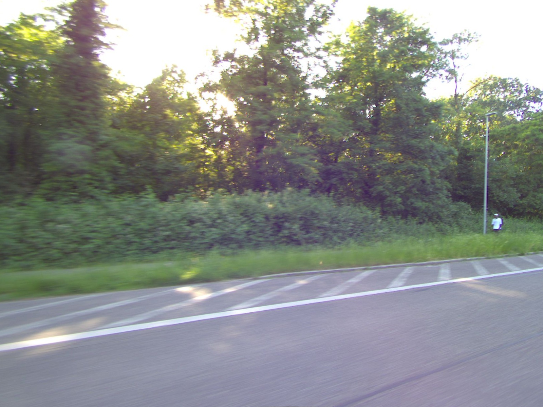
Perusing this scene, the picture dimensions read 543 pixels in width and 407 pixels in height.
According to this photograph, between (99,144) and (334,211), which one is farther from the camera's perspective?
(334,211)

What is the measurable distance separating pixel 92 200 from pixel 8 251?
14.9 ft

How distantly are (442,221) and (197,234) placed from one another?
17.5 m

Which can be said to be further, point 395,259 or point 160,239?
point 160,239

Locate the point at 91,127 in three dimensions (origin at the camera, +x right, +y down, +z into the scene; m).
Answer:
(-7.61, -3.12, 14.74)

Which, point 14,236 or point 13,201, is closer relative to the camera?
point 14,236

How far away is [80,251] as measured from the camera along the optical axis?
10.7 m

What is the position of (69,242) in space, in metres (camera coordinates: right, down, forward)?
(-6.22, 1.17, 10.78)

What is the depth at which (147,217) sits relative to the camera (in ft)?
41.4

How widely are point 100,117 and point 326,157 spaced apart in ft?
59.4

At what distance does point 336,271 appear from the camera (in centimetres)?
954

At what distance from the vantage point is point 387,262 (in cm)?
1102

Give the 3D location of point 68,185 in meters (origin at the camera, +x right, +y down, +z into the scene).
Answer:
(-8.51, -0.75, 14.69)

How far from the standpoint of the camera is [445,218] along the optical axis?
22.6 metres

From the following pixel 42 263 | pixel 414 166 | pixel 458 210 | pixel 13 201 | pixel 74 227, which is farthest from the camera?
pixel 458 210

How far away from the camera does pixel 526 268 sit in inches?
384

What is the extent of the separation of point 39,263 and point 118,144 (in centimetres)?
663

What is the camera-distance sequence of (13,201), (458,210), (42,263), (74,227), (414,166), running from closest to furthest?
1. (42,263)
2. (74,227)
3. (13,201)
4. (414,166)
5. (458,210)

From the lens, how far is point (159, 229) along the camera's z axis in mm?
12311

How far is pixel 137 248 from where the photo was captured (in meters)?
11.6

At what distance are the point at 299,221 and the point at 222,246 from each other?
12.2 feet

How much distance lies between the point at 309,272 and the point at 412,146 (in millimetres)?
14429

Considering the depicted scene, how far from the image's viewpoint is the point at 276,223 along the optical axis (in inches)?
585
